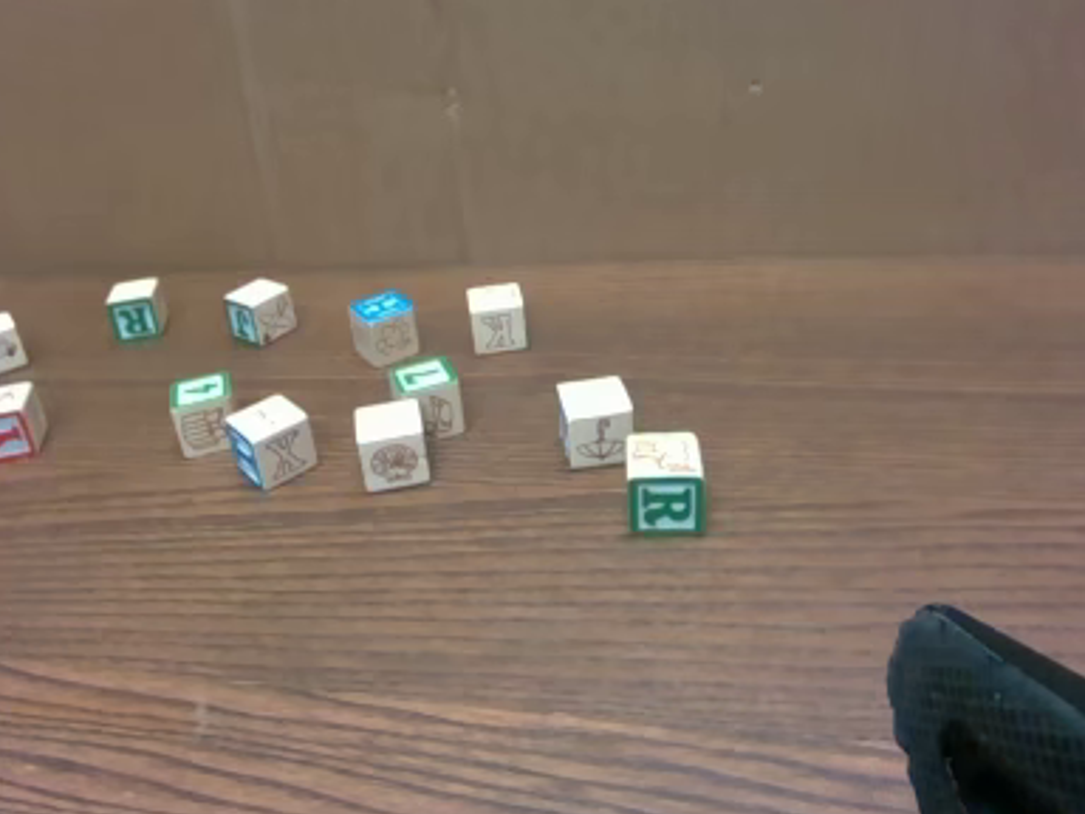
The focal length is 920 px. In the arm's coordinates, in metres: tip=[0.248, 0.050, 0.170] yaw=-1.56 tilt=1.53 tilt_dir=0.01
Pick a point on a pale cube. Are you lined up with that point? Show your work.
Pale cube: pixel (391, 425)
Spot straight below the gripper: below the picture
Gap right in the picture ≈ -0.049 m
Gap up in the picture ≈ 0.278 m
Picture right, in the arm's axes = (cos(yaw), sin(yaw)) = (cos(-1.56), sin(-1.56)) = (0.011, -1.000)
Picture up, in the arm's axes = (-sin(yaw), cos(yaw)) = (1.000, 0.011)
Move = gap right × picture right + gap up × picture up = -0.049 × (0.011, -1.000) + 0.278 × (1.000, 0.011) = (0.277, 0.052) m
Goal = tip + move = (0.248, 0.050) + (0.277, 0.052) = (0.525, 0.102) m
Distance to move = √(0.277² + 0.052²) = 0.282 m
Lined up (within 0.02 m)? 0.282 ≥ 0.02, so no
